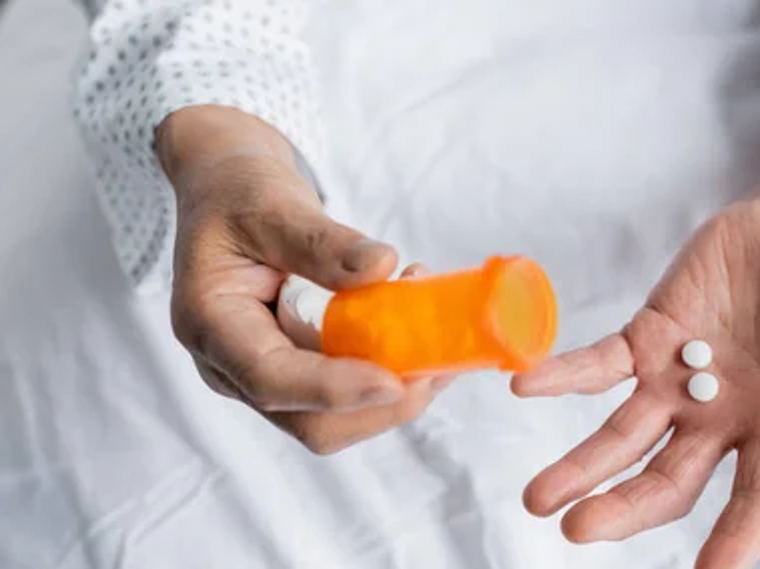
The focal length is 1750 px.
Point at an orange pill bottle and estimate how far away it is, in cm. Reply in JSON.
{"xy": [438, 319], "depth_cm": 51.7}
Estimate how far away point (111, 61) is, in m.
0.726
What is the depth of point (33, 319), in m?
0.706
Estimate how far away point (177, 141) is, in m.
0.676
